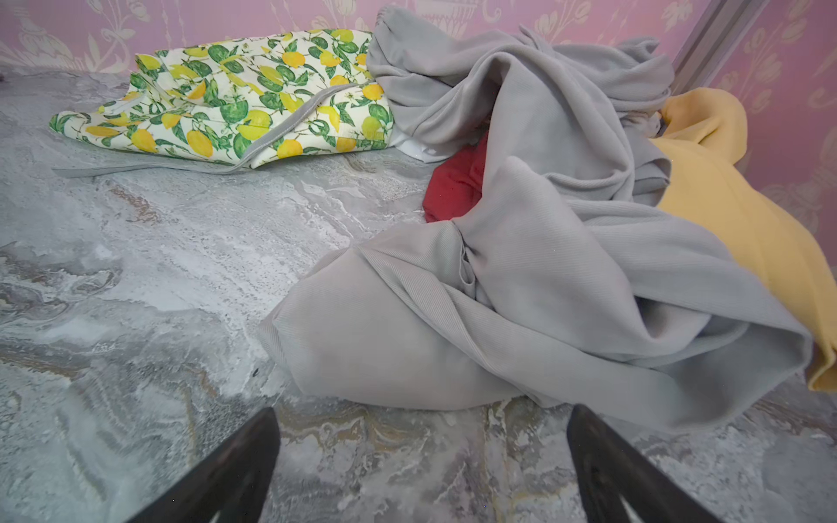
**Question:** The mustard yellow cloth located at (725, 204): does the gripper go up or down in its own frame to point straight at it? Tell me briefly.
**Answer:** Go up.

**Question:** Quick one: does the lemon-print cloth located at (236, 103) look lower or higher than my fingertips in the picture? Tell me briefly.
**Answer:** In the picture, the lemon-print cloth located at (236, 103) appears higher than the fingertips.

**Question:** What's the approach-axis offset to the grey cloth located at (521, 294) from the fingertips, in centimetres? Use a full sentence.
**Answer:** Only counting the approach direction, the grey cloth located at (521, 294) is forward of the fingertip plane by 6.6cm.

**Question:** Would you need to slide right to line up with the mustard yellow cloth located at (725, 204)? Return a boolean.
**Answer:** True

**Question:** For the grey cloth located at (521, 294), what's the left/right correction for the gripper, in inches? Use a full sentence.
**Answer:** Measured left/right from the fingertips, the grey cloth located at (521, 294) sits 2.2in right.

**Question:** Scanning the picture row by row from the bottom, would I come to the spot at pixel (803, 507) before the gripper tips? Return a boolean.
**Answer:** True.

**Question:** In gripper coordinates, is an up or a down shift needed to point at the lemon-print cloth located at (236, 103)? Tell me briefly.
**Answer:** It's up in the gripper's frame.

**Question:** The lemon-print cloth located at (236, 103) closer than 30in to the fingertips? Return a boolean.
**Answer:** True

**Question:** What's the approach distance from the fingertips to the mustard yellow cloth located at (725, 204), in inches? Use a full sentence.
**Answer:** The forward offset of the mustard yellow cloth located at (725, 204) from the gripper's fingertips along the gripper's pointing direction is 3.9in.

